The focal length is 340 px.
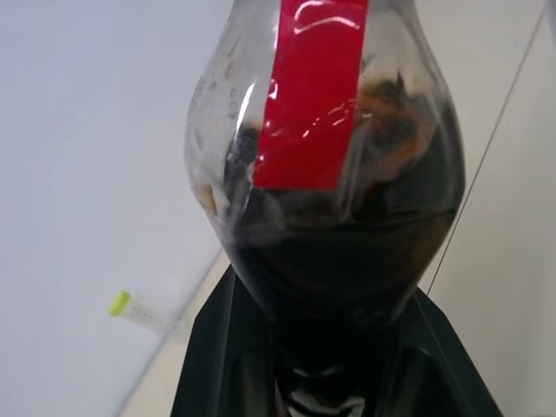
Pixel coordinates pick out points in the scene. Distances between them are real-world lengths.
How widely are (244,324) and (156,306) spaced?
481 mm

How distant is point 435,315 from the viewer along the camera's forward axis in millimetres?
70

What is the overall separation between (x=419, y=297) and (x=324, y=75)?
0.05 meters

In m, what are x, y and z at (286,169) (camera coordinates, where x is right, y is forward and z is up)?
(0.001, 0.058, 0.007)

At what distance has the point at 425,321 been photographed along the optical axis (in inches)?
2.69

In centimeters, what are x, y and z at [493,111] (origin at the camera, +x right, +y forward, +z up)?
(19.1, 30.0, 8.7)

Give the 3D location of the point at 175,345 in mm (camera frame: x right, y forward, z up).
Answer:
(-144, 479, -190)

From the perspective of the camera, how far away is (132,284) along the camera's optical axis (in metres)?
0.48

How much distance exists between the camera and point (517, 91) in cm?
29.5

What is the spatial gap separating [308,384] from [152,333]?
491mm

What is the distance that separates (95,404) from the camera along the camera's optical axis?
1.520 ft

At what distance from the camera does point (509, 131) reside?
0.27m

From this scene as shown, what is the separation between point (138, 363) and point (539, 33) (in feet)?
2.02

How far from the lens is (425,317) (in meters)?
0.07

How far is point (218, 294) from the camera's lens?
0.07 metres

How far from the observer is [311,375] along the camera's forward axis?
6.5 cm
